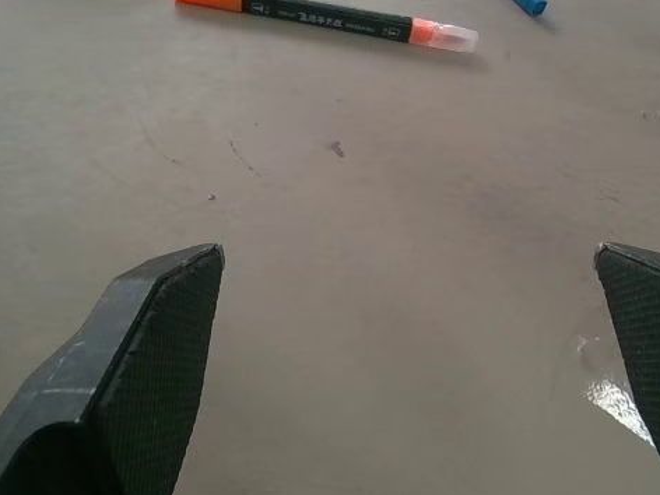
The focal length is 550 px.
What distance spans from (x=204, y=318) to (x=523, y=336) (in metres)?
0.103

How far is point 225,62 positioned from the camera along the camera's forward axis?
211 millimetres

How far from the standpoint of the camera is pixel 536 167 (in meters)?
0.205

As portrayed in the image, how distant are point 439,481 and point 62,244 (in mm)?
116

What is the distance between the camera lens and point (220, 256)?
0.321 feet

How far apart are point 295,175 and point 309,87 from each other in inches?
1.83

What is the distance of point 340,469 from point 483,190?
0.358ft

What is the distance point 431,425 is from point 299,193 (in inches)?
3.22

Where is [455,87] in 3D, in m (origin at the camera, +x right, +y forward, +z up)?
(0.052, 0.225, 0.067)

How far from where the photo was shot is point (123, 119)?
0.186 m

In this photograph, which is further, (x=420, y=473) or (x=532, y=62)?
(x=532, y=62)

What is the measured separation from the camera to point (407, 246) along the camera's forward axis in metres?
0.173

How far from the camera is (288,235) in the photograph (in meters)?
0.168

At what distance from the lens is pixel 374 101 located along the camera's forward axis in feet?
0.694

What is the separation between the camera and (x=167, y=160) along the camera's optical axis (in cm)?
17.8

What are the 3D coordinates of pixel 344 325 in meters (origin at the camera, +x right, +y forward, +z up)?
(0.004, 0.152, -0.021)

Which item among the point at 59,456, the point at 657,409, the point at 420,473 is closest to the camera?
the point at 59,456

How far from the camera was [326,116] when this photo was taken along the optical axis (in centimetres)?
20.3

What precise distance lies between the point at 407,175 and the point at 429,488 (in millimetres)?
103

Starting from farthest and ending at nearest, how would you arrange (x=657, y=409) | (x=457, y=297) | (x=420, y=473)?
1. (x=457, y=297)
2. (x=420, y=473)
3. (x=657, y=409)

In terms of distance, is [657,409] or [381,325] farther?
[381,325]

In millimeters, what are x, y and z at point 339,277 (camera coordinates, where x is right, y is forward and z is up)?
(3, 162, -9)

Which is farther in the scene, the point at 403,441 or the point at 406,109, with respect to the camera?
the point at 406,109
